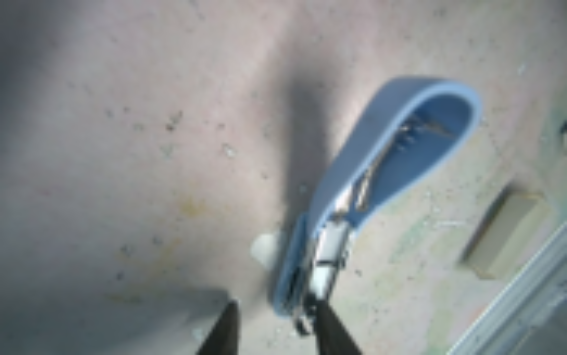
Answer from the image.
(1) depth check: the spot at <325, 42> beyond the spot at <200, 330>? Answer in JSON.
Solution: {"result": false}
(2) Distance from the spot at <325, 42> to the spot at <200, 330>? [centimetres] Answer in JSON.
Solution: {"result_cm": 13.2}
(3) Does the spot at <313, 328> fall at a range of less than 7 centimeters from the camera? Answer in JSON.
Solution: {"result": false}
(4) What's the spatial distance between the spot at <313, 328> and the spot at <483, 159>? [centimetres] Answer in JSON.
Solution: {"result_cm": 13.9}
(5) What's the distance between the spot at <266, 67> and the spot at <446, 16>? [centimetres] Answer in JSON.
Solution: {"result_cm": 8.2}
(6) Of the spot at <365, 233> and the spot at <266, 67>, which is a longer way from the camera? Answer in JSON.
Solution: {"result": "spot at <365, 233>"}
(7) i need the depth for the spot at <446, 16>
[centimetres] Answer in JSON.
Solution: {"result_cm": 8.5}
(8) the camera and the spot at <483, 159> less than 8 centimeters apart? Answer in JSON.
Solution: {"result": false}
